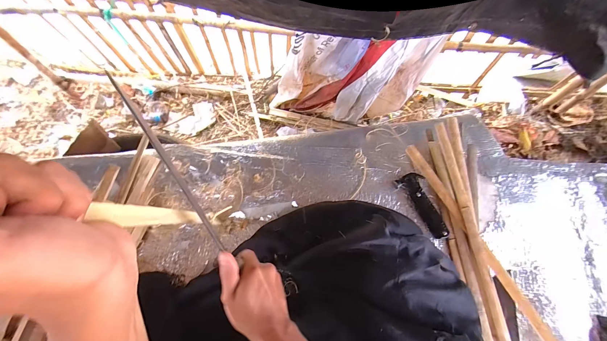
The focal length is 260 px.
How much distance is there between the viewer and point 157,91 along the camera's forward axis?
143.0 centimetres

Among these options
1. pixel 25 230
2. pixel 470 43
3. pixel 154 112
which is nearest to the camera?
pixel 25 230

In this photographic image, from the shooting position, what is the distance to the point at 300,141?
2.203 ft

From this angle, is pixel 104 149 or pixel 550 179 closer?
pixel 550 179

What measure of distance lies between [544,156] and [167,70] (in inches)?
80.86

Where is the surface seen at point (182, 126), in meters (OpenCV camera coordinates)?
(-0.660, -0.242, 1.393)

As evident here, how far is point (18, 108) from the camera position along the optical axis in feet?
4.878

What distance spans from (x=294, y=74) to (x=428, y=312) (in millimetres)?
972

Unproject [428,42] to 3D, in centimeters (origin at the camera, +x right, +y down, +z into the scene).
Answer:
(47.7, -48.9, 97.8)

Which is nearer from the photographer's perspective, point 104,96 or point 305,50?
point 305,50

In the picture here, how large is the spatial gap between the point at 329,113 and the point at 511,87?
100.2 centimetres

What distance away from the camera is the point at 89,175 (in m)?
0.588

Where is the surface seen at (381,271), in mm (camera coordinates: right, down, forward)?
(125, 162, 410)

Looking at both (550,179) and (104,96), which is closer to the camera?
(550,179)

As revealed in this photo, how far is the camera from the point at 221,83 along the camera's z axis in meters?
1.522

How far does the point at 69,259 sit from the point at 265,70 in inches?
58.77

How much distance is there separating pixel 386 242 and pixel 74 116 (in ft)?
6.094

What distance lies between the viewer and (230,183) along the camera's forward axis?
587 millimetres

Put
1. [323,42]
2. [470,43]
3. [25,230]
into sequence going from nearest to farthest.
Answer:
[25,230], [323,42], [470,43]

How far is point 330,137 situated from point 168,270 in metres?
0.478

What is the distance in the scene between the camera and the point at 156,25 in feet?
4.061

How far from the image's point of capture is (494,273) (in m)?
0.546

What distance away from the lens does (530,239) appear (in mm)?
585
